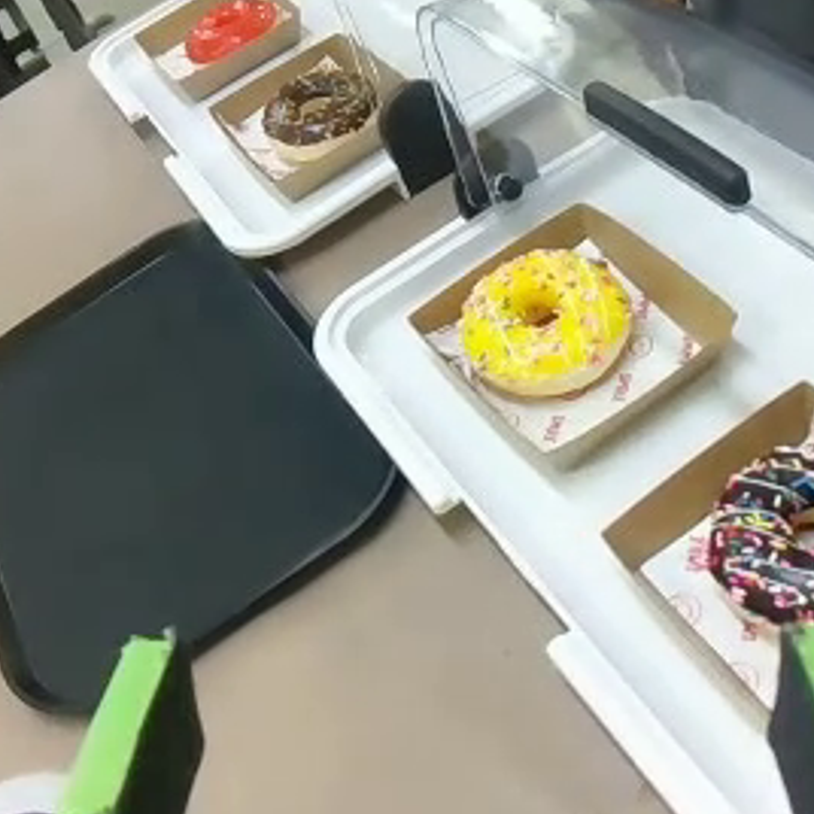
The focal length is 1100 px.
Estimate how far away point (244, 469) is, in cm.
62.8
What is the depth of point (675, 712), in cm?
44.2
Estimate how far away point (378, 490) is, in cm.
58.5
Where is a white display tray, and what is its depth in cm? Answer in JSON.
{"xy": [809, 326], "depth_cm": 57.0}
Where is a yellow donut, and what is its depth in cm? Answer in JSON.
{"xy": [545, 323], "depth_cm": 60.4}
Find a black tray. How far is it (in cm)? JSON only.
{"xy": [153, 454], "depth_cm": 65.9}
